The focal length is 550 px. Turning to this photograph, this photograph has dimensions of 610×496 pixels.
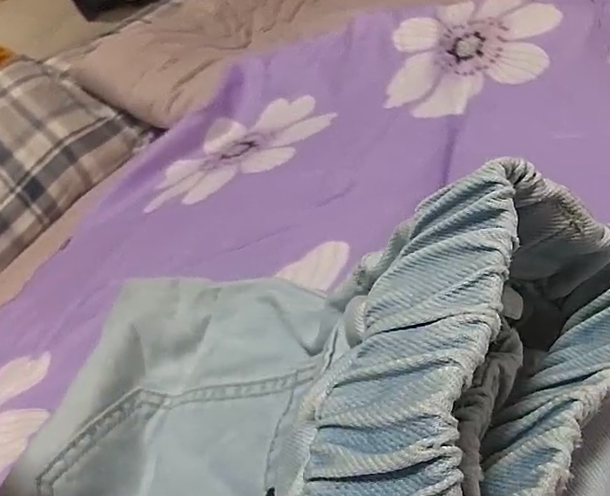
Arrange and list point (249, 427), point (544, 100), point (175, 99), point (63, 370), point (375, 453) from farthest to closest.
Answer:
point (175, 99) > point (544, 100) > point (63, 370) > point (249, 427) > point (375, 453)

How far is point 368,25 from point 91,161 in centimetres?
50.8

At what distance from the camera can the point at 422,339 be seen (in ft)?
0.332

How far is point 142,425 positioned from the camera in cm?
18.5

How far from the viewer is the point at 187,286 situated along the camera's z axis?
0.225 m

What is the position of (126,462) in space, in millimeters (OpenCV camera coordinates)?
(-65, 72, 176)

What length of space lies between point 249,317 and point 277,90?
655 mm

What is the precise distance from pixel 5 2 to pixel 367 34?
1.014m

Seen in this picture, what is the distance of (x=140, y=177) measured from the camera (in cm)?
75.1

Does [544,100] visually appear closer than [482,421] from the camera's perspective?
No

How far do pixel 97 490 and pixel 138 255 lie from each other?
1.315 feet

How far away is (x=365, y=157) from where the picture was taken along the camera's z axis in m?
0.531

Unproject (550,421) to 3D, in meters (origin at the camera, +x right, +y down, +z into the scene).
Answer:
(0.048, 0.033, 0.096)

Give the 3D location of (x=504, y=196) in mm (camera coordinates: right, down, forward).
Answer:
(41, -12, 109)

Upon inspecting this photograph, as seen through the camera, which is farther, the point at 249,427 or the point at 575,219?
the point at 249,427

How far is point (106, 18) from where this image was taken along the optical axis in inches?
49.31

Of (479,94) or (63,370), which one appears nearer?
(63,370)

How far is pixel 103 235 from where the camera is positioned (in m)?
0.659

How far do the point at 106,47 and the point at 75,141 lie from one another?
0.238 meters

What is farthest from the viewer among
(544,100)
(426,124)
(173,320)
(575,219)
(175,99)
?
(175,99)

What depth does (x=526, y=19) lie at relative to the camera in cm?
58.0

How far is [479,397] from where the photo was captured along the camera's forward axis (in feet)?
0.326

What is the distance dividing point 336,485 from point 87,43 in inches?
48.62
